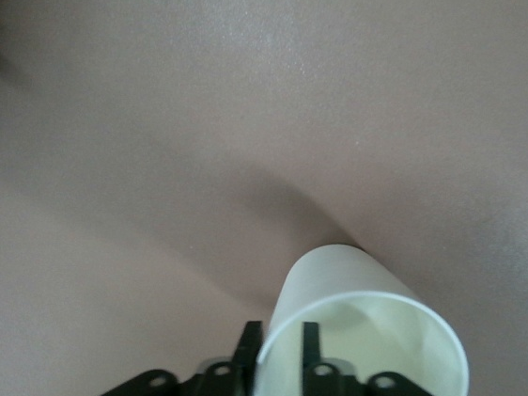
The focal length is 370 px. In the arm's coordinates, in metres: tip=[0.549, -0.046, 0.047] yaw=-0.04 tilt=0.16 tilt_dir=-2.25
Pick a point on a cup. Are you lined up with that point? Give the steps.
Cup: at (377, 326)
Spot straight below the gripper: (280, 356)
Gap right in the picture ≈ 0.047 m
Gap up in the picture ≈ -0.007 m, after correcting for the viewing angle (in raw pixels, the point is above the landing spot)
Picture right, in the arm's axes = (cos(yaw), sin(yaw)) = (cos(-0.04), sin(-0.04)) = (0.999, -0.040)
Picture up, in the arm's axes = (-sin(yaw), cos(yaw)) = (0.040, 0.999)
Move = gap right * picture right + gap up * picture up = 0.047 * (0.999, -0.040) + (-0.007) * (0.040, 0.999) = (0.047, -0.009) m
Goal = tip + move = (0.549, -0.046) + (0.047, -0.009) = (0.596, -0.055) m
Distance to move = sqrt(0.047^2 + (-0.009)^2) = 0.048 m
Lined up (within 0.02 m)? 0.048 >= 0.02, so no
